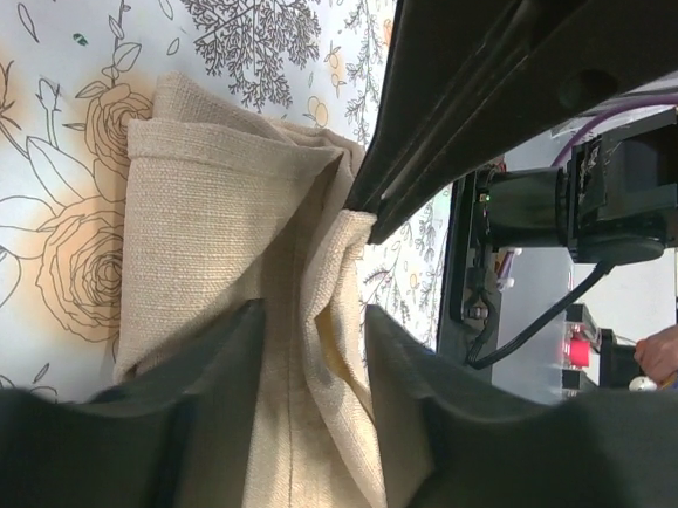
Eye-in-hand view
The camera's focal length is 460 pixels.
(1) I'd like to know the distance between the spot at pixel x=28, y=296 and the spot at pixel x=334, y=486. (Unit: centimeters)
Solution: 14.5 cm
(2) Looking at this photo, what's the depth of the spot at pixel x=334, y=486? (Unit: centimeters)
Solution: 19.6 cm
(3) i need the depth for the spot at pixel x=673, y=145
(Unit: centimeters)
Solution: 28.0 cm
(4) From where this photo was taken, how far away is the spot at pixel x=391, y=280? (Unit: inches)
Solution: 10.4 in
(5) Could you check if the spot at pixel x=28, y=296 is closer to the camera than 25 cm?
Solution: yep
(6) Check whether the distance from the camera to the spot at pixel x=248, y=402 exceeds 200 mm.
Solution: nope
